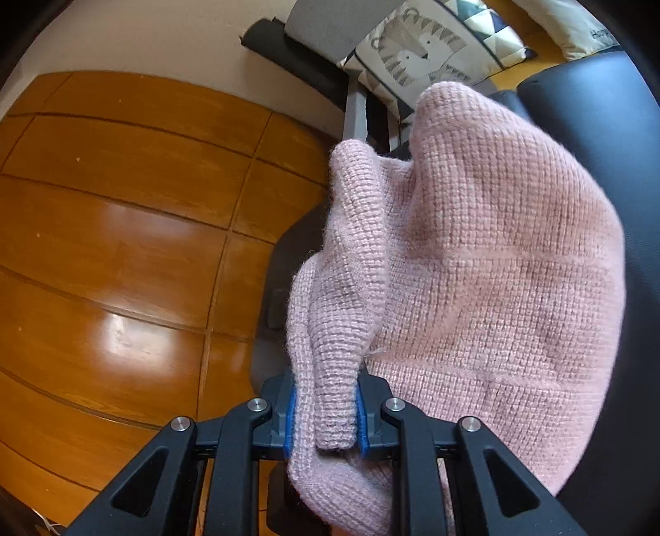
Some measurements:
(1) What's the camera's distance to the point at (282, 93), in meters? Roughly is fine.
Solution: 1.00
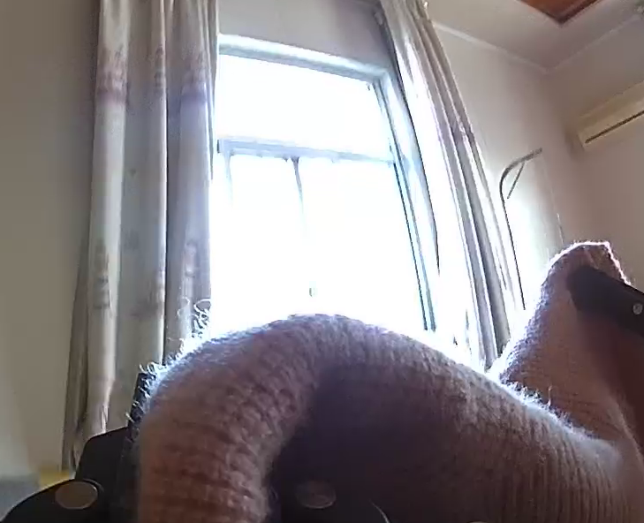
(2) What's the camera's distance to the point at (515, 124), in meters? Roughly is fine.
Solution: 2.93
